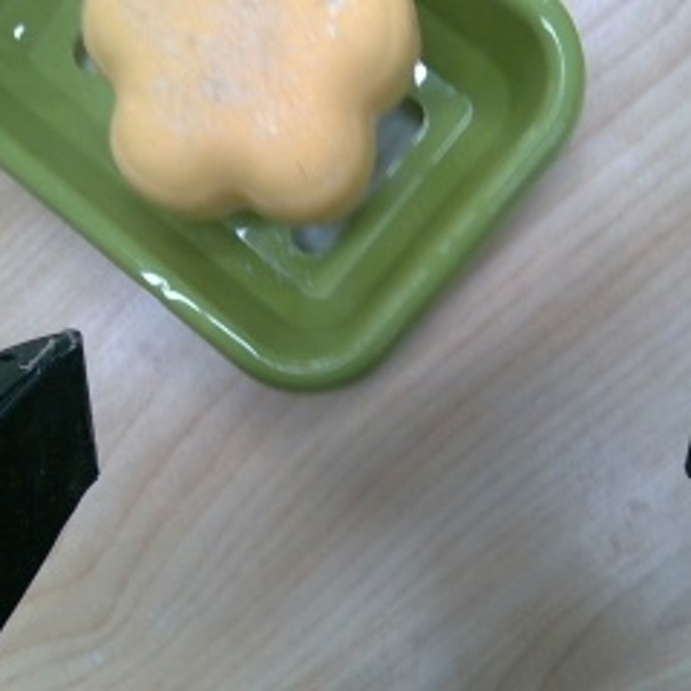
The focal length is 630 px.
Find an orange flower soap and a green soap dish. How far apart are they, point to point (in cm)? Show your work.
Orange flower soap: pixel (260, 82), depth ≈ 11.5 cm
Green soap dish: pixel (300, 297), depth ≈ 14.9 cm
Offset in the image plane ≈ 3.8 cm
Depth offset = 14.9 - 11.5 = 3.4 cm
Distance = sqrt(offset in the image plane^2 + depth offset^2) = sqrt(3.8^2 + 3.4^2) = 5.1 cm
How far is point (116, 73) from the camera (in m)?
0.12
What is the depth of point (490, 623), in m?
0.17
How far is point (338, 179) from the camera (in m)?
0.12
